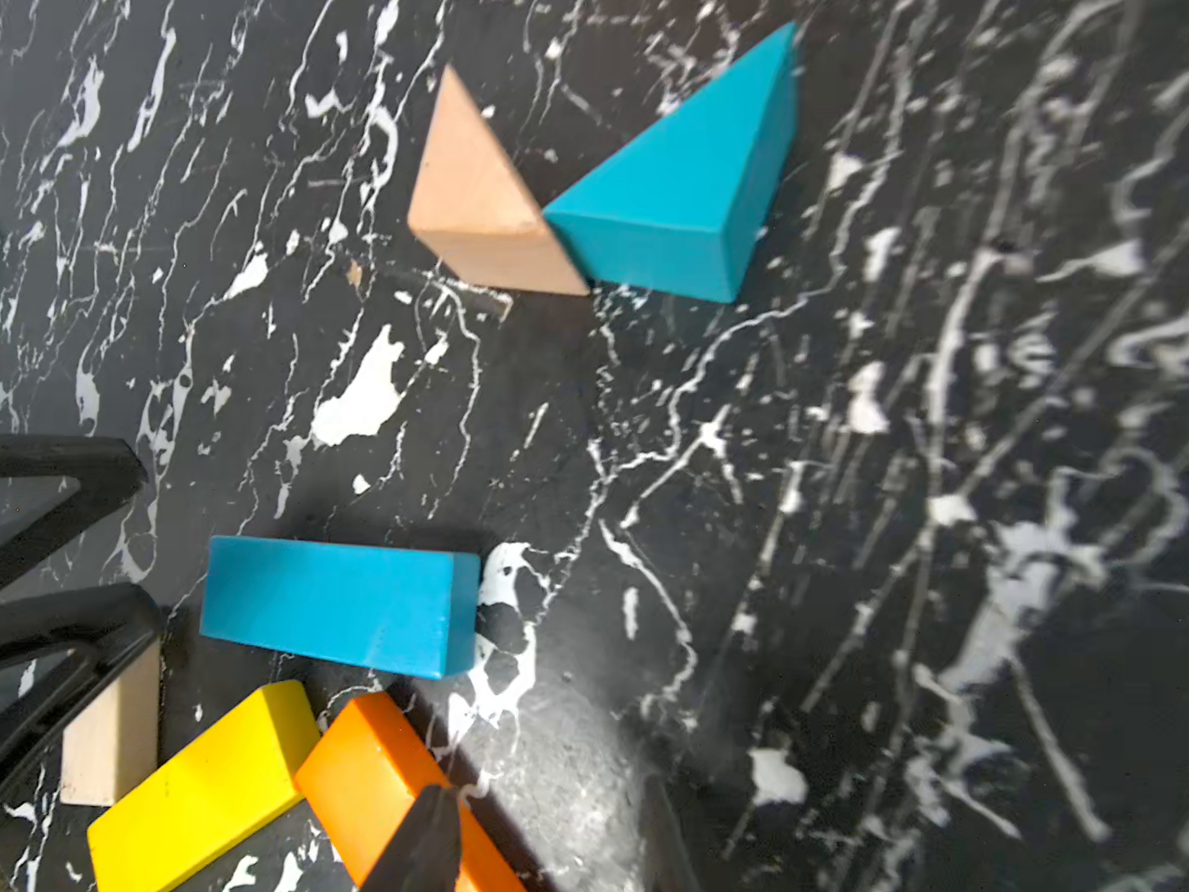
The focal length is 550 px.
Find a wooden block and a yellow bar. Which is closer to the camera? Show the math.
Wooden block: pixel (479, 223), depth: about 12.8 cm
Yellow bar: pixel (222, 789), depth: about 15.8 cm
Depths: 12.8 < 15.8
Answer: wooden block
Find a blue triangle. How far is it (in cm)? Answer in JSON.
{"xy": [659, 219], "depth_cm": 11.0}
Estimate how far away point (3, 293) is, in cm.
27.5
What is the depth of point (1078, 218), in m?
0.107
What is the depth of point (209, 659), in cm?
18.7
